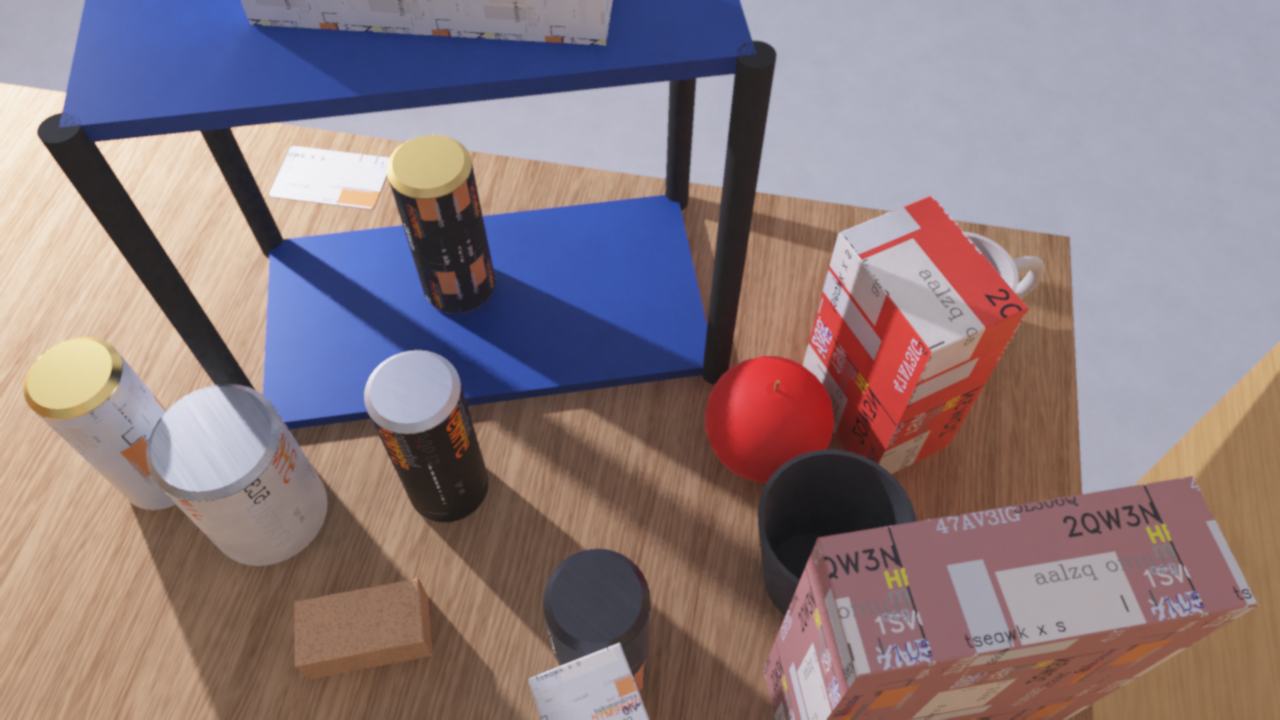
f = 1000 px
In the real scene, the card at (331, 177) and the box at (908, 333) are separated by 49.4 centimeters, point to point.
The distance from the camera to the can at (100, 413) is 55.5 centimeters.
Between the can at (100, 413) and the spot at pixel (531, 340), the distance is 27.7 centimeters.
From the viewpoint of this photo, the spot at pixel (1054, 5) is 221.8 centimeters away.
The photo places the card at (331, 177) at a depth of 80.8 centimeters.
In the depth comparison of the spot at pixel (573, 398) and the box at (908, 333), the closer one is the box at (908, 333).
In camera coordinates, the spot at pixel (429, 459) has a depth of 57.1 centimeters.
